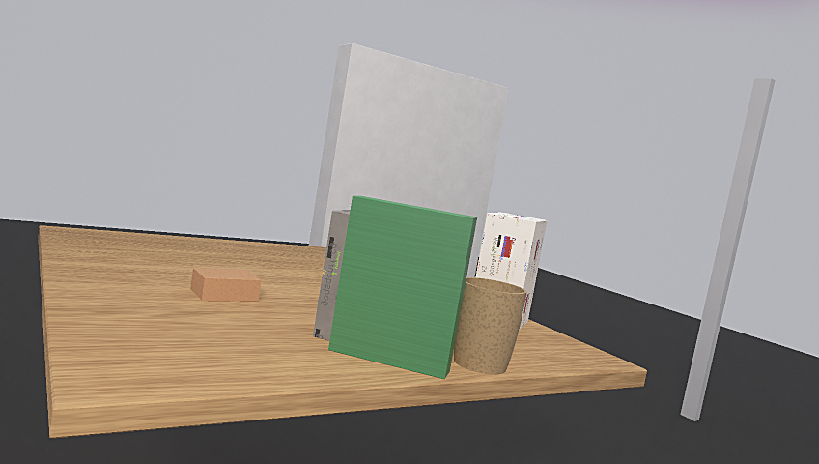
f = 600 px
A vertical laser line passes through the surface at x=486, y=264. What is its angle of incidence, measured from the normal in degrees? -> 90°
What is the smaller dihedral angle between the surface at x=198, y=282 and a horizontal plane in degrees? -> 90°
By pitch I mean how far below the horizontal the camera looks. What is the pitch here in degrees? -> 6°
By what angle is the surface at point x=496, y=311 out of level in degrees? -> 89°
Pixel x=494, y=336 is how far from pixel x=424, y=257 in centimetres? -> 15.2 centimeters
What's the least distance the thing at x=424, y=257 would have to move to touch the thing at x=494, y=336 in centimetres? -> 2.7 centimeters
